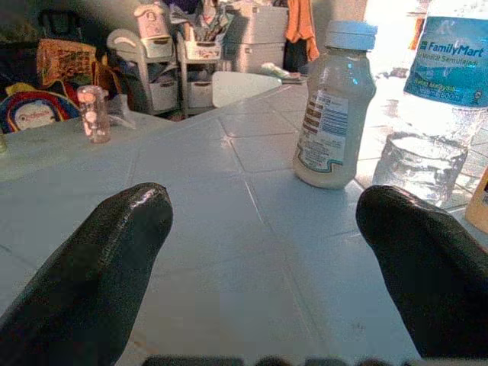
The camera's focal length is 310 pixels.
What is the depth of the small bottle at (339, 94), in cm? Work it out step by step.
Real size ≈ 13.4 cm
Opposite edges: (322, 186), (354, 21)
Size in pixels = √((354 − 322)² + (186 − 21)²) = 168 px
Depth = focal length × real size ÷ size in pixels = 310 × 13.4 ÷ 168 = 24.7 cm
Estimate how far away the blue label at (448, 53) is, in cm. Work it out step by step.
Real size ≈ 5.3 cm
Opposite edges: (445, 102), (451, 17)
Size in pixels = √((451 − 445)² + (102 − 17)²) = 85 px
Depth = focal length × real size ÷ size in pixels = 310 × 5.3 ÷ 85 = 19.3 cm
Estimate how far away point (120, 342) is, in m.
0.070
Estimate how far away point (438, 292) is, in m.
0.068
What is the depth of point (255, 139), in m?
0.402
